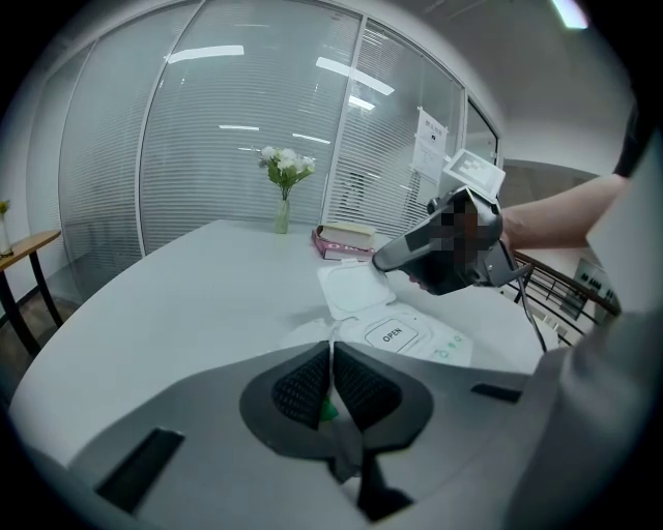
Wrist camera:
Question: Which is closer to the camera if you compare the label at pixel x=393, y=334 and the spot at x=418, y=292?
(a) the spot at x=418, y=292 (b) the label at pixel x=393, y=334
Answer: b

